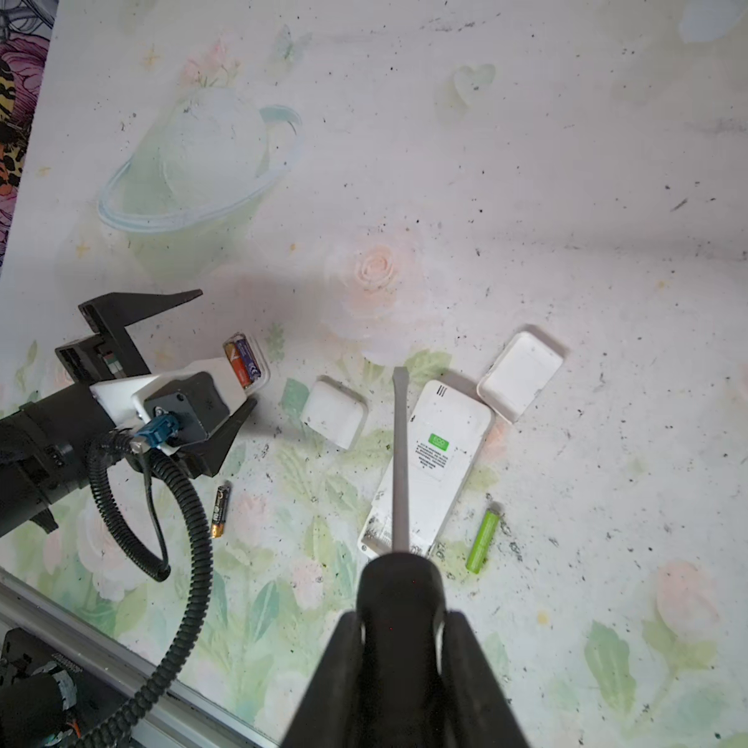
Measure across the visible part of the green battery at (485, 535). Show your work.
Physical size: about 4.3 cm
Endpoints: (471, 572), (494, 512)
Size in the image = sqrt((494 - 471)^2 + (572 - 512)^2) = 64 px
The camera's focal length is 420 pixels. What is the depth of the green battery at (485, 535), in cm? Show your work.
Depth = focal length * physical size / size in the image = 420 * 4.3 / 64 = 28.2 cm
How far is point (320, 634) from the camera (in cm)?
34.3
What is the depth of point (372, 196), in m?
0.359
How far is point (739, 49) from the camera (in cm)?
27.3
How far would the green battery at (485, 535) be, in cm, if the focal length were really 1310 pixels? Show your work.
Depth = focal length * physical size / size in the image = 1310 * 4.3 / 64 = 88.0 cm
